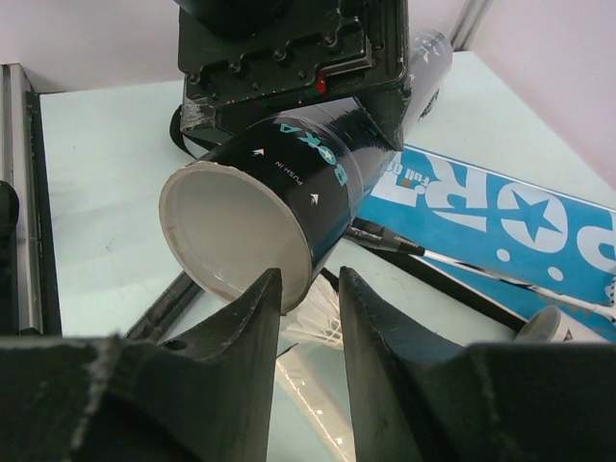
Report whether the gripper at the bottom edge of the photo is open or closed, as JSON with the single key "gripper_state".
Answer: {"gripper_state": "open"}
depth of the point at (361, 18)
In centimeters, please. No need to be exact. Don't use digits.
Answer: thirteen centimetres
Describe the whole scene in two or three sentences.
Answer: A black tube with a pale round end is held up by a black mechanical device above a pale surface. Behind and below it are a blue item with white stars and lettering, some thin rods and a white feathery object. Two dark gripper fingers reach in from the bottom edge, with a gap between them.
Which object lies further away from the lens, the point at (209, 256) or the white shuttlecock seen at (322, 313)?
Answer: the white shuttlecock seen at (322, 313)
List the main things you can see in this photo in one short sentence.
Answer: A black tube with a pale round end, a black mechanical device, a blue item with white stars and lettering, thin rods, a white feathery object and dark gripper fingers on a pale surface.
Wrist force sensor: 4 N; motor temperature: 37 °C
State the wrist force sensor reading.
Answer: 4 N
